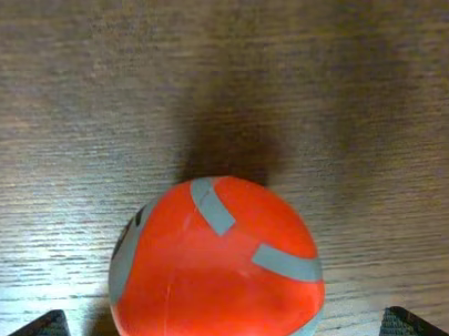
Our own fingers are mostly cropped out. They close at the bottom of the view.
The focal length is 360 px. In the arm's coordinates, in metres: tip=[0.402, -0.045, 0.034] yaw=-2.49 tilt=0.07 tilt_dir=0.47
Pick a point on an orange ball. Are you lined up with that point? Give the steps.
Orange ball: pixel (217, 283)
Spot straight below the gripper: (225, 327)
Offset right in the picture ≈ -0.002 m
Offset up in the picture ≈ 0.023 m
Picture right, in the arm's axes = (cos(yaw), sin(yaw)) = (cos(-2.49), sin(-2.49)) = (-0.795, -0.606)
Picture up, in the arm's axes = (-sin(yaw), cos(yaw)) = (0.606, -0.795)
Move = offset right * picture right + offset up * picture up = -0.002 * (-0.795, -0.606) + 0.023 * (0.606, -0.795) = (0.016, -0.017) m
New position = tip + move = (0.402, -0.045) + (0.016, -0.017) = (0.418, -0.062) m
Length of the move = sqrt(0.016^2 + (-0.017)^2) = 0.023 m
Lined up (within 0.02 m)? 0.023 >= 0.02, so no
